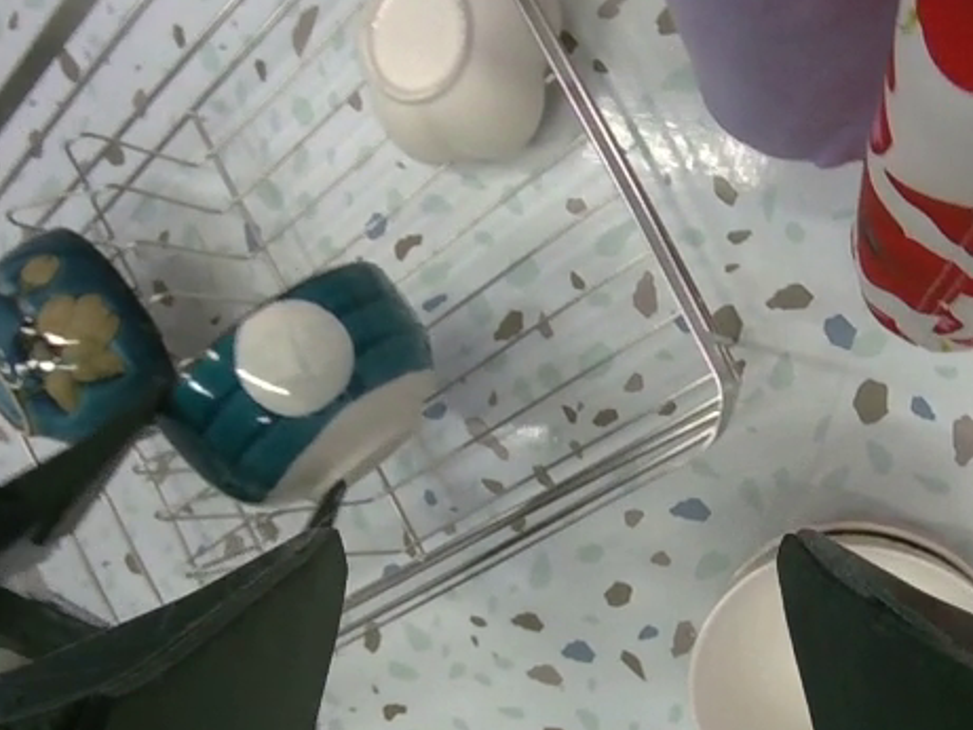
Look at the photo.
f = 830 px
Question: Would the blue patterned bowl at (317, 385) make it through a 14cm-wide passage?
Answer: yes

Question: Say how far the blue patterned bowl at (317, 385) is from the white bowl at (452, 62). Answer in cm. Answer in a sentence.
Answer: My estimate is 14.8cm.

